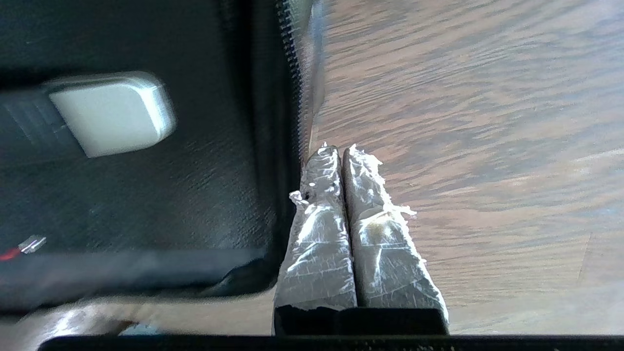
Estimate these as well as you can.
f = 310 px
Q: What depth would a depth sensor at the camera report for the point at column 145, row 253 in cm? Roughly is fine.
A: Looks like 38 cm.
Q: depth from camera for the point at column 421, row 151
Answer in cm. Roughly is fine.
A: Close to 31 cm.
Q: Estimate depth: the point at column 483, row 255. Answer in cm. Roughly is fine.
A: It's about 41 cm away.
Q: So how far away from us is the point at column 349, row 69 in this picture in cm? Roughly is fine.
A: The depth is 26 cm.
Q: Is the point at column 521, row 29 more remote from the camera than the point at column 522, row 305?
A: no
